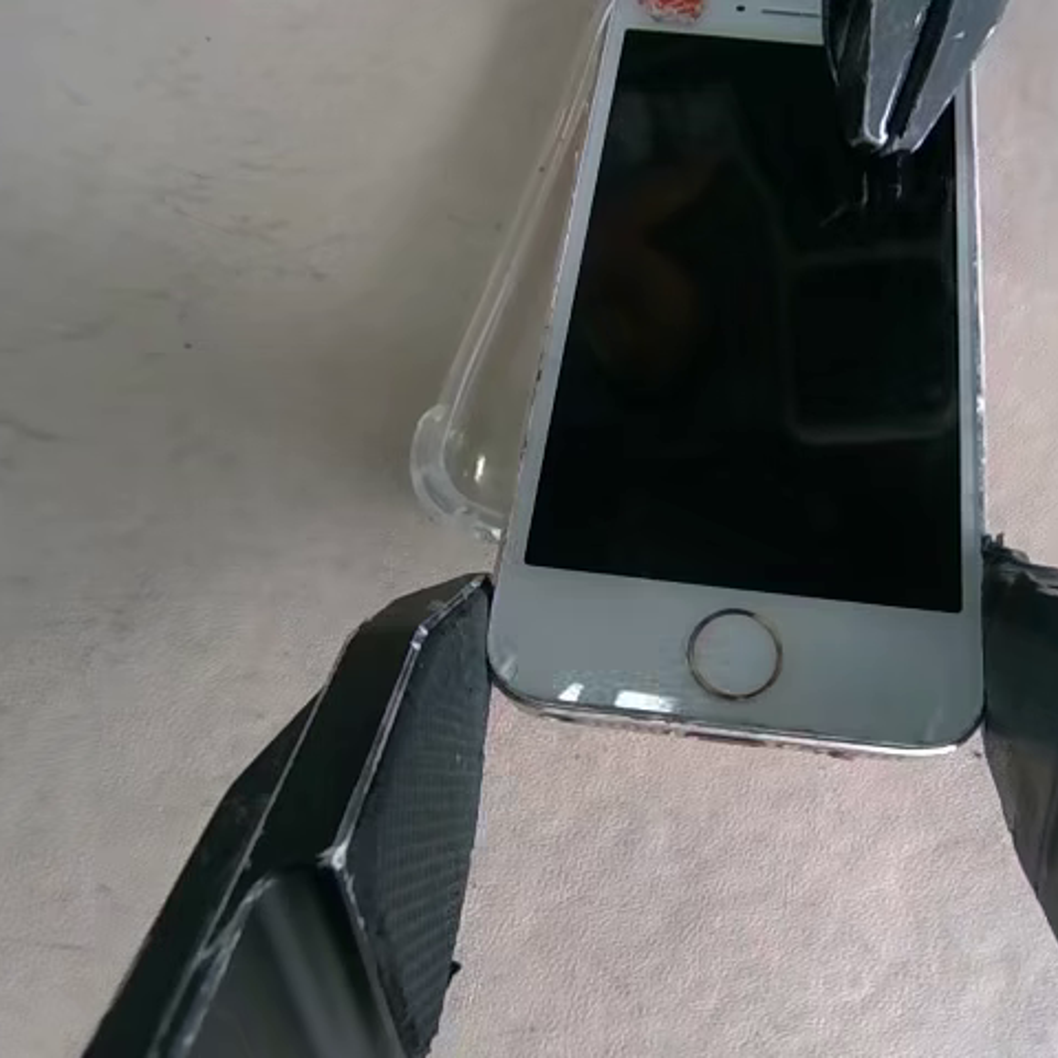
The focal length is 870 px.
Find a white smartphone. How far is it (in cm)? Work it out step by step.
Position in the image: (743, 538)
Edges: (547, 343), (976, 392)
Size in the image = √((976 − 547)² + (392 − 343)²) = 432 px
Real size ≈ 5.3 cm
Distance from the camera = focal length × real size ÷ size in the image = 870 × 5.3 ÷ 432 = 10.7 cm
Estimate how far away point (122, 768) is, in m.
0.11
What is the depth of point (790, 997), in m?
0.11
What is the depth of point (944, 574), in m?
0.10
